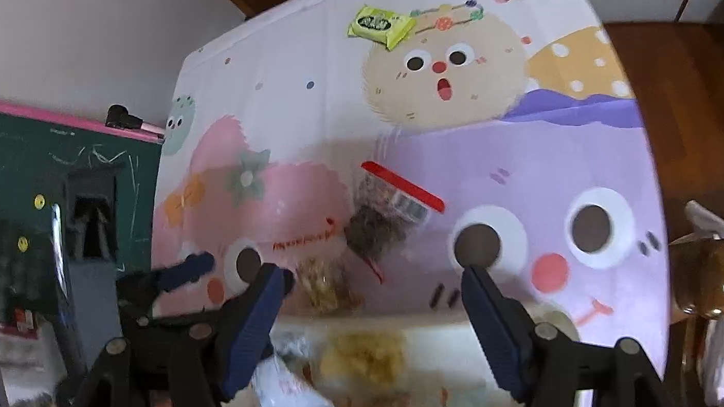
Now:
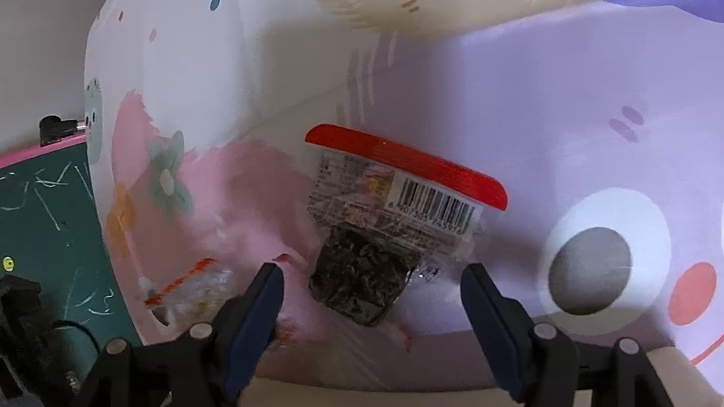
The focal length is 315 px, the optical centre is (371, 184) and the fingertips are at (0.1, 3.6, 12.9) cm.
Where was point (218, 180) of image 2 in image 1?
[288, 182]
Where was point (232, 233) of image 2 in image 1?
[290, 212]
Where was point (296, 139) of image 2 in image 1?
[346, 167]
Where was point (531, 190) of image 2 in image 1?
[454, 203]
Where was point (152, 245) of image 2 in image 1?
[213, 218]
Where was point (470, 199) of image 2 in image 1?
[427, 206]
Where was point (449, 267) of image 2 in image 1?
[411, 237]
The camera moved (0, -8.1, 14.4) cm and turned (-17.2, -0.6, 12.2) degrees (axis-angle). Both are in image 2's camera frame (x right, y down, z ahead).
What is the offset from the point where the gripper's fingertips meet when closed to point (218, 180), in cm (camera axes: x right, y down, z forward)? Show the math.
Same point in image 1: (288, 182)
Lens distortion: small
With the camera's turn undone = (288, 182) rotated by (17.2, 0.6, -12.2) degrees = (279, 104)
Parallax in y = 104 - 180 = -76 px
Pixels from centre = 104 - 184 = -80 px
Depth = (focal length * move down - pixels from centre * move ahead) / parallax = (315 * (-8.1) - (-80) * 14.4) / (-76) = (-2551.5 - (-1152)) / (-76) = -1399.5 / (-76) = 18.4 cm
Right of the camera: about -9.8 cm
Down from the camera: about -0.3 cm
From the fingertips = (right, down, depth) - fingertips = (-9.8, -0.3, 18.4) - (0.1, 3.6, 12.9) = (-9.9, -3.9, 5.5) cm
If I closed now, would that point be between the fingertips? no
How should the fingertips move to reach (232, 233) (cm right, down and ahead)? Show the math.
Same point in image 1: (290, 212)
Lens distortion: small
With the camera's turn undone = (290, 212) rotated by (17.2, 0.6, -12.2) degrees = (290, 134)
Parallax in y = 134 - 233 = -99 px
Pixels from centre = 134 - 184 = -50 px
Depth = (focal length * move down - pixels from centre * move ahead) / parallax = (315 * (-8.1) - (-50) * 14.4) / (-99) = (-2551.5 - (-720)) / (-99) = -1831.5 / (-99) = 18.5 cm
Right of the camera: about -8.8 cm
Down from the camera: about 3.1 cm
From the fingertips = (right, down, depth) - fingertips = (-8.8, 3.1, 18.5) - (0.1, 3.6, 12.9) = (-8.9, -0.5, 5.6) cm
If I closed now, would that point be between the fingertips? no
